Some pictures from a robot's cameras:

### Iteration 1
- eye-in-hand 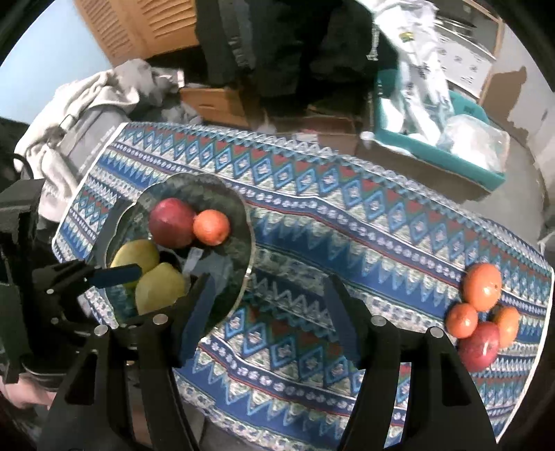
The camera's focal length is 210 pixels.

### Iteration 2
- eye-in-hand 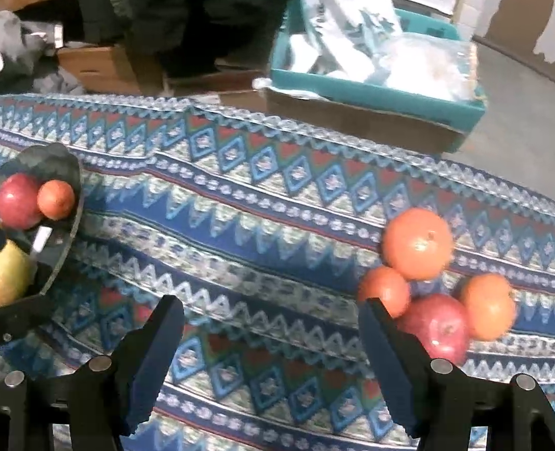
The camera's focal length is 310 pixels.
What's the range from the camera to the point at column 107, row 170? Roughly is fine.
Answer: 13 inches.
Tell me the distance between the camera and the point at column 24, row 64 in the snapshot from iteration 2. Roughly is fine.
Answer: 23 inches.
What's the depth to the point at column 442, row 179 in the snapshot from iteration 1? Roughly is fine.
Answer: 14 inches.
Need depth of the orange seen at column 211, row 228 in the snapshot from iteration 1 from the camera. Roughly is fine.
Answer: 10 inches.
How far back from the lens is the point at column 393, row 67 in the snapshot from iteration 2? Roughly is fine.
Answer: 17 inches.
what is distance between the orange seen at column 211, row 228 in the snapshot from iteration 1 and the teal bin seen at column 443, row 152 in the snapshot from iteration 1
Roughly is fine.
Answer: 17 inches.
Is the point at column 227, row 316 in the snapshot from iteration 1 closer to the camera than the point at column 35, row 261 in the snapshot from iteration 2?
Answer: Yes.
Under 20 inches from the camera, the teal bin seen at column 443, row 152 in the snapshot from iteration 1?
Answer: Yes.
